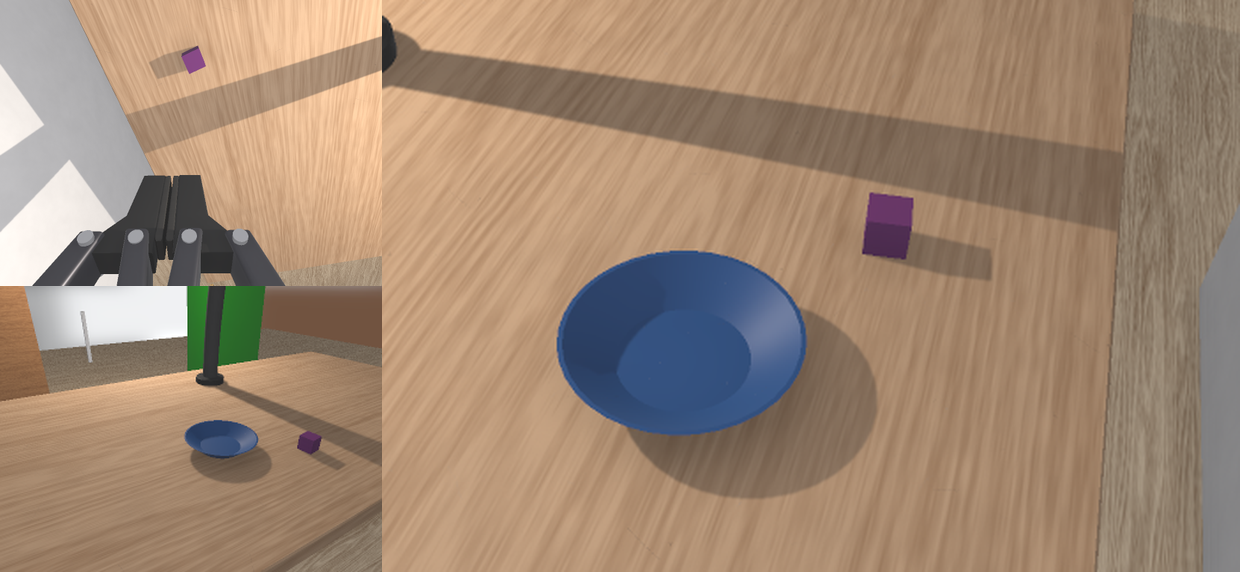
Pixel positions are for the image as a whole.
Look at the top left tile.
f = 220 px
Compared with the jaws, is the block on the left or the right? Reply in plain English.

The block lies to the gripper's right.

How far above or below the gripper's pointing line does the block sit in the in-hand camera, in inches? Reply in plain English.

Aligning the fingers with the block, as seen in the wrist camera, takes a vertical move of 0.3 inches up.

